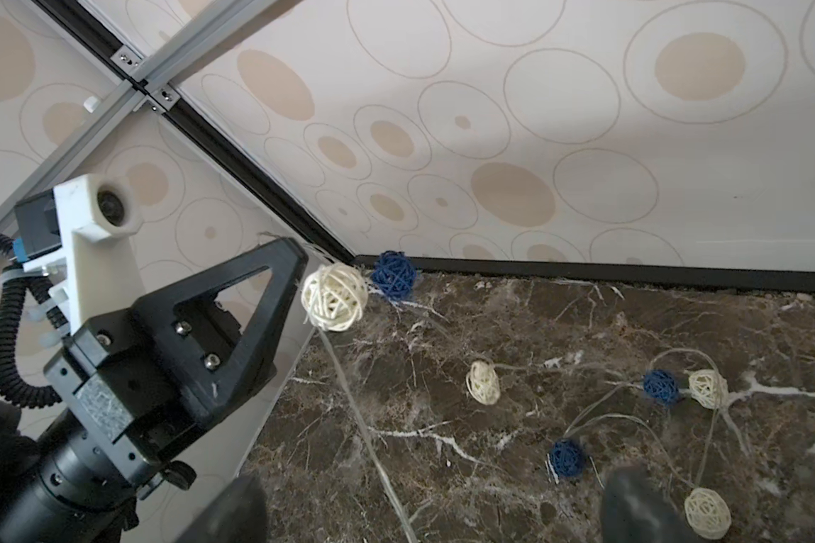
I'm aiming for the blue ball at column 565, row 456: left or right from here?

From what I can see, right.

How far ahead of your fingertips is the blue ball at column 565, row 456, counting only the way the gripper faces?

Around 24.4 centimeters to go.

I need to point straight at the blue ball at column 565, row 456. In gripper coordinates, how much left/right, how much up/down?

It's 12.0 centimeters right and 28.8 centimeters down.

